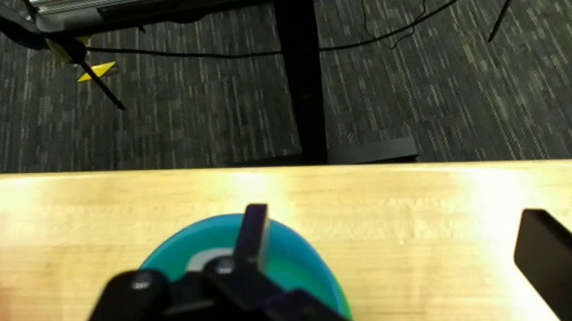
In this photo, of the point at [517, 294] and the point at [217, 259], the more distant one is the point at [517, 294].
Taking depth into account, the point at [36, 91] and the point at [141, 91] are 0.4 m apart.
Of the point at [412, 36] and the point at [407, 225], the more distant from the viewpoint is the point at [412, 36].
